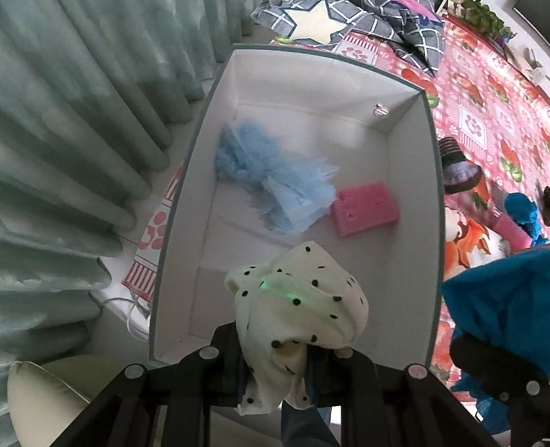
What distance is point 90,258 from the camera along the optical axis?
0.690m

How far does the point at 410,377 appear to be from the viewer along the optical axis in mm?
59

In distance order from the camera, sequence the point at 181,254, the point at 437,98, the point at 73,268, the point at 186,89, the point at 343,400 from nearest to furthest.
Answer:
the point at 343,400 → the point at 181,254 → the point at 437,98 → the point at 73,268 → the point at 186,89

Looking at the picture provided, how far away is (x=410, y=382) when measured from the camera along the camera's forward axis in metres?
0.057

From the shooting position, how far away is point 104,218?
2.085 ft

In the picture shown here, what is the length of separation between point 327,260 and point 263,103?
0.252 metres

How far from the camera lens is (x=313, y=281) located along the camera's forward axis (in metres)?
0.083

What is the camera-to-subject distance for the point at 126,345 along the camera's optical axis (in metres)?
0.705

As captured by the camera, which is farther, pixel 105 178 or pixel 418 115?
pixel 105 178

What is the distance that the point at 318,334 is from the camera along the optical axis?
0.070 meters

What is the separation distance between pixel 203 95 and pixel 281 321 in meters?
1.067

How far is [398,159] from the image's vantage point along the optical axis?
257 mm

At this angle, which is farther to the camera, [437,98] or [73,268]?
[73,268]

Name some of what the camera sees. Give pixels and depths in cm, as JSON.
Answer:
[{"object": "cream polka-dot cloth", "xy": [301, 302], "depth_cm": 7.4}, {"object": "white storage box", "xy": [409, 193], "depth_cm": 22.6}, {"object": "pink sponge", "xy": [365, 207], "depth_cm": 24.3}]

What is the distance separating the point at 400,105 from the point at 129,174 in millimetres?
745

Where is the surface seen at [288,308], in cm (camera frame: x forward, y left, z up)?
(7.2, -0.4, -2.6)

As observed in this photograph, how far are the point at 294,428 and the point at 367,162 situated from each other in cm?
53.8

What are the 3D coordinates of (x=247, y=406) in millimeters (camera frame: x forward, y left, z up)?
(69, 10, -63)
